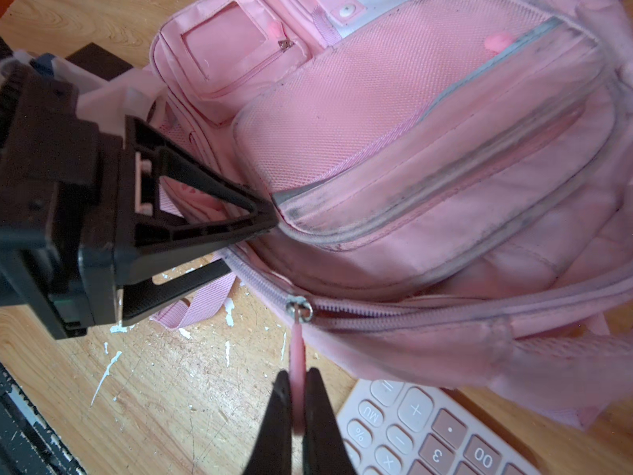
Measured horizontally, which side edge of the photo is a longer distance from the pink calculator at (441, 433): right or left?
left
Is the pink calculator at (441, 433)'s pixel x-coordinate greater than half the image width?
yes
